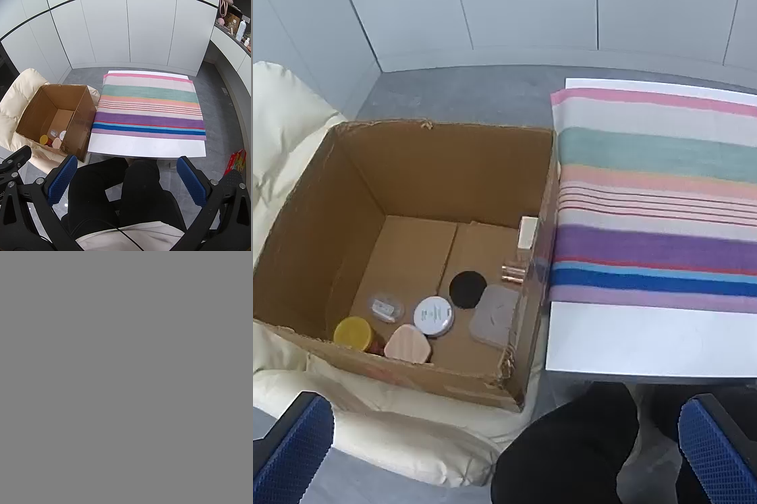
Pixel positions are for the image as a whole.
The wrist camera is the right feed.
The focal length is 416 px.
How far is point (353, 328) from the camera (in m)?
0.52
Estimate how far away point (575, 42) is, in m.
1.29
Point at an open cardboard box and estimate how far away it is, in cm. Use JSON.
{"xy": [319, 222], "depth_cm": 51.2}
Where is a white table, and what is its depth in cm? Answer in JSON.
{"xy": [717, 340], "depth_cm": 48.0}
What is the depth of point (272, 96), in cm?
53.2
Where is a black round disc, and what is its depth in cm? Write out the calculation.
Position in the image: (468, 289)
Edge pixels: (457, 307), (475, 271)
Size in pixels = √((475 − 457)² + (307 − 271)²) = 40 px
Real size ≈ 5.8 cm
Depth = focal length × real size / size in pixels = 416 × 5.8 / 40 = 60.3 cm
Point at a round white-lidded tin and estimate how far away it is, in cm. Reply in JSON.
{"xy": [434, 314], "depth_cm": 56.5}
